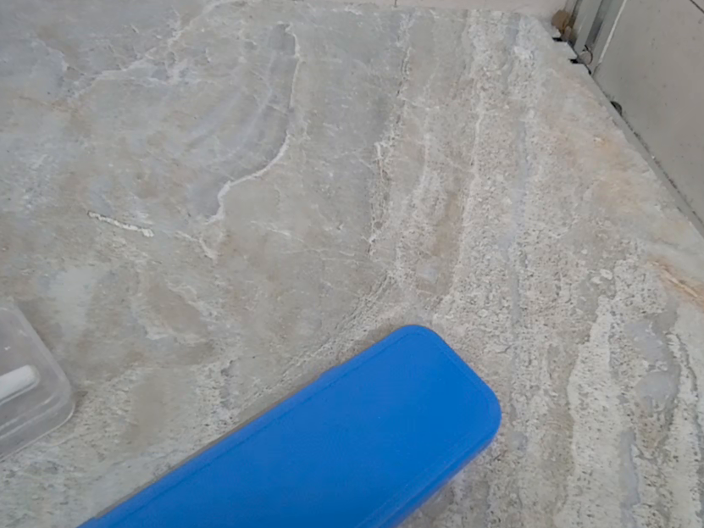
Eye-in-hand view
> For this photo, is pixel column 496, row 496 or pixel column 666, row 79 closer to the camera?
pixel column 496, row 496
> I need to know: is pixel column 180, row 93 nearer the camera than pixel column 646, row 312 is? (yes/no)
no
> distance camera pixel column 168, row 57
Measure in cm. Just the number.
33.8
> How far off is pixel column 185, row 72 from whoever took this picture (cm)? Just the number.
33.0
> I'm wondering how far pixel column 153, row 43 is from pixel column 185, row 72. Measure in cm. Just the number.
3.1
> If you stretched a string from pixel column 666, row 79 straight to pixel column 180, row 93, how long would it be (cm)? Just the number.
32.3
